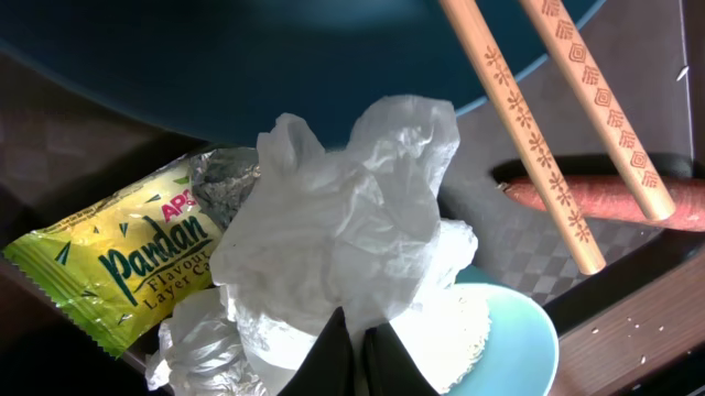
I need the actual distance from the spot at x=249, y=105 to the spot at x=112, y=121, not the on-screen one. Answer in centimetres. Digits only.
6.1
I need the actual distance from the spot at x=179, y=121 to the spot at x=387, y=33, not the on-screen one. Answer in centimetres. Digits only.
8.0
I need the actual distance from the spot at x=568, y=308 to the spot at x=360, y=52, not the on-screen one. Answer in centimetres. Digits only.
18.9
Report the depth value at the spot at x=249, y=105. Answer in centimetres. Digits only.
10.4
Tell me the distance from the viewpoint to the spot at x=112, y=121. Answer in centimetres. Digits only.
12.8
